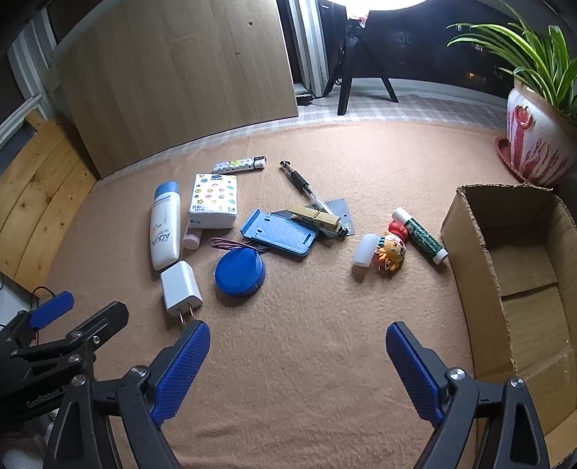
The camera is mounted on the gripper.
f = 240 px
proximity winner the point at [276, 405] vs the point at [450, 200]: the point at [276, 405]
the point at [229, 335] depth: 19.7 cm
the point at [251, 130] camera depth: 42.2 cm
